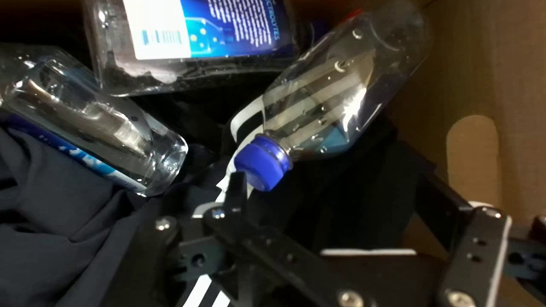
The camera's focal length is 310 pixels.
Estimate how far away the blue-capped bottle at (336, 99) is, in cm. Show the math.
Actual span ≈ 6.3 cm
Opposite edges: (299, 58), (364, 130)
Span in the image = √((364 − 299)² + (130 − 58)²) = 97 px
Depth = focal length × actual span / span in the image = 310 × 6.3 / 97 = 20.1 cm
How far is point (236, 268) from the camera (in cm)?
10.0
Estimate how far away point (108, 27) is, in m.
0.17
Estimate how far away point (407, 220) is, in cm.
22.1
